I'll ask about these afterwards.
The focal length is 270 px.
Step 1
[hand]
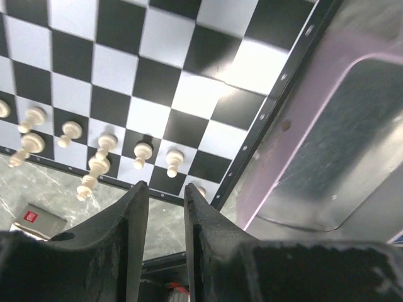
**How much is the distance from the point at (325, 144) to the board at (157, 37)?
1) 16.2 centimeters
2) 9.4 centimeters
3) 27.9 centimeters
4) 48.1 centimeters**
1)

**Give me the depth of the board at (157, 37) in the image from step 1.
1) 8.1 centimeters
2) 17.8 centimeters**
2)

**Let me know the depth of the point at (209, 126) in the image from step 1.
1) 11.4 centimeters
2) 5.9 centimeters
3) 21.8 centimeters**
3)

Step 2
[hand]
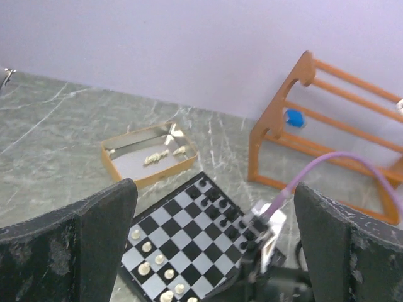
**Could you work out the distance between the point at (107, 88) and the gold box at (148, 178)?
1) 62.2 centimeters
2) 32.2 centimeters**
2)

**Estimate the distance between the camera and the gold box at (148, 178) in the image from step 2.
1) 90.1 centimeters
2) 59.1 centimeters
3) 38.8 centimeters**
2)

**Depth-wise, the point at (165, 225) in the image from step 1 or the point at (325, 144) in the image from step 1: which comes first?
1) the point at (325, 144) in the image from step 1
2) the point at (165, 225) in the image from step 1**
1)

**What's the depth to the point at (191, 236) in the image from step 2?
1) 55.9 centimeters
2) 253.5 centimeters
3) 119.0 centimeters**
1)

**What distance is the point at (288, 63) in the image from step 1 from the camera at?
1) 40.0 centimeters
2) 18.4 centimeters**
2)

